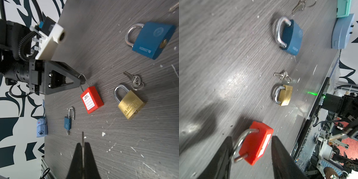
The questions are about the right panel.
line length pixel (224, 11) to the padlock located at (255, 145): 12.7 cm
camera depth of pixel (273, 147): 8.9 cm
depth at the padlock located at (255, 145): 11.5 cm
